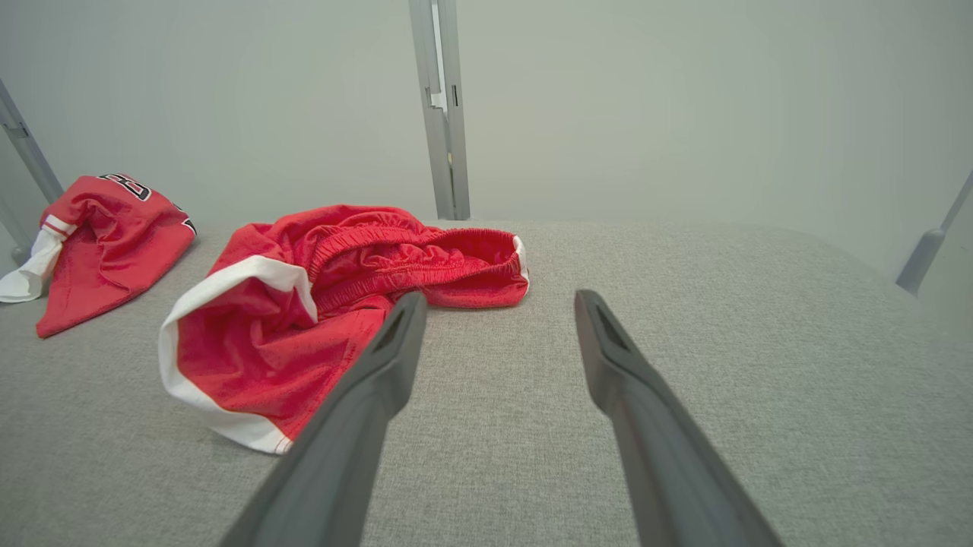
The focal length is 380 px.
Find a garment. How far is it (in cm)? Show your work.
Position in the image: (271, 327)
Opposite edges: (174, 396), (436, 228)
Size in pixels = sqrt((436 - 174)**2 + (396 - 228)**2) = 311 px
True size ~ 20.7 cm
Distance = focal length * true size / size in pixels = 380 * 20.7 / 311 = 25.3 cm
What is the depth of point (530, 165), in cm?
74.3
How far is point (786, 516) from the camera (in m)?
0.17
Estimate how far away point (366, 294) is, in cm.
29.2
